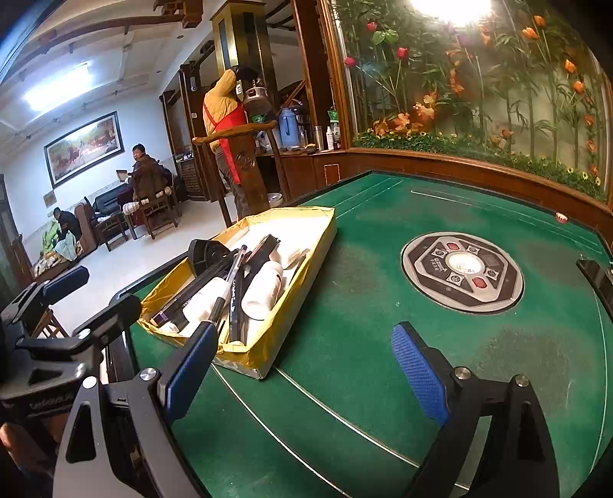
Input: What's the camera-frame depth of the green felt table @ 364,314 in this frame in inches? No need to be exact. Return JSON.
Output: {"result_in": 10}
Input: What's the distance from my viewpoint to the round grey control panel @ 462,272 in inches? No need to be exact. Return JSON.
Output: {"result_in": 10}
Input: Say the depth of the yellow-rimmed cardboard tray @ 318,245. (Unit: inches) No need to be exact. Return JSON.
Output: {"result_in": 12}
